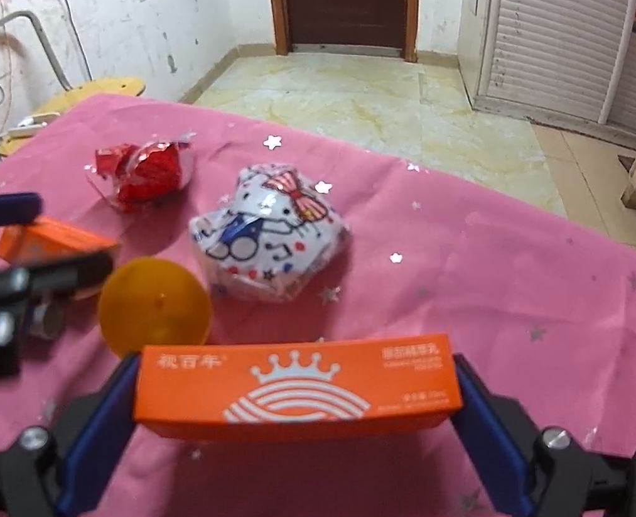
- I want to know how far point column 218, row 337 is from the camera.
- Approx. 15.0 centimeters
- Could you check if point column 558, row 318 is closer to the camera than 40 centimeters?
- Yes
- how far away is point column 249, row 475 from the camera in this shot
- Approx. 11.4 centimeters
- Is it point column 245, row 79 or point column 120, row 125 that's closer to the camera?
- Point column 120, row 125
- What distance is point column 375, row 56 from the camera at?
- Approx. 218.1 centimeters
- depth from camera for point column 354, row 85
- Approx. 190.8 centimeters
